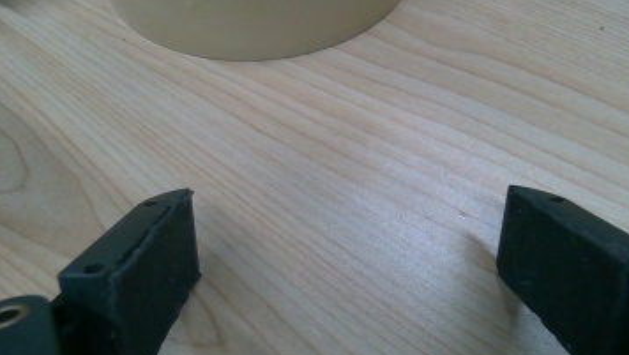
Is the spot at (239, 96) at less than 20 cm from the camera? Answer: Yep
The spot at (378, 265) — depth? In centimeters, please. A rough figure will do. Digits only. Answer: 10
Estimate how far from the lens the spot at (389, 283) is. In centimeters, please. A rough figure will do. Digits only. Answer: 10
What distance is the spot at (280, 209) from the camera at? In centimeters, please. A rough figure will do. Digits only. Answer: 11
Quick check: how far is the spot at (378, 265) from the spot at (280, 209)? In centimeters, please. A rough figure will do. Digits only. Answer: 3
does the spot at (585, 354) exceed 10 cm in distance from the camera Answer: Nope
